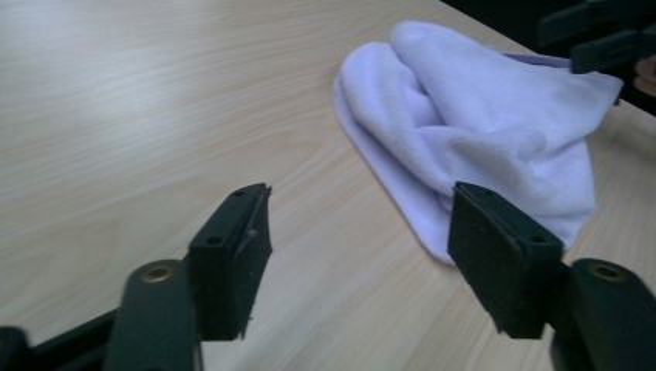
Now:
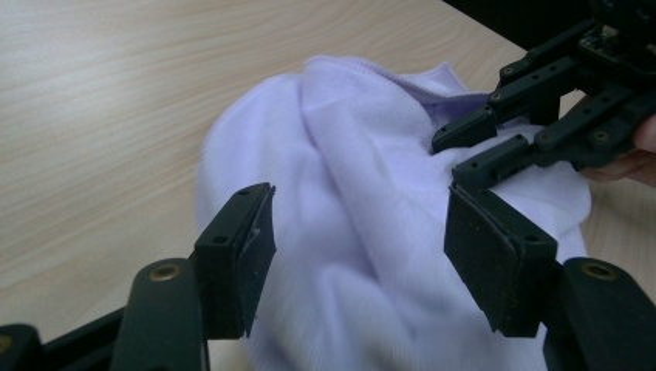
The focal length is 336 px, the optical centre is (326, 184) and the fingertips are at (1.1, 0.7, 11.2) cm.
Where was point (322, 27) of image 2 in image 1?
[362, 34]
